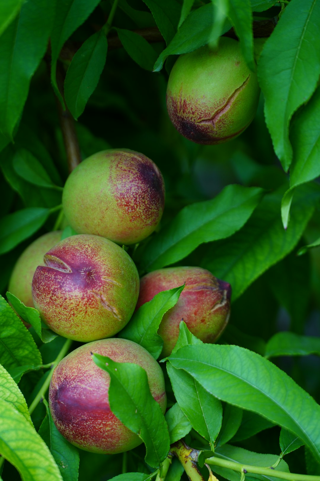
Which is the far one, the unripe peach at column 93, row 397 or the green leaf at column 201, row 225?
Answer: The green leaf
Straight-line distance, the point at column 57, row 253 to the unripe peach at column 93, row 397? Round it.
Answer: Around 7 cm
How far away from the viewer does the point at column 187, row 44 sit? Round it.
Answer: Around 31 cm
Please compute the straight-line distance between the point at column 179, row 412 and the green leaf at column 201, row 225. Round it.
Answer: Around 10 cm
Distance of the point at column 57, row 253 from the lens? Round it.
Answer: Around 32 cm
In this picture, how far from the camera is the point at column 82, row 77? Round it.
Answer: Around 34 cm
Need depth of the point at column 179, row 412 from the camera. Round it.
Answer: Around 31 cm
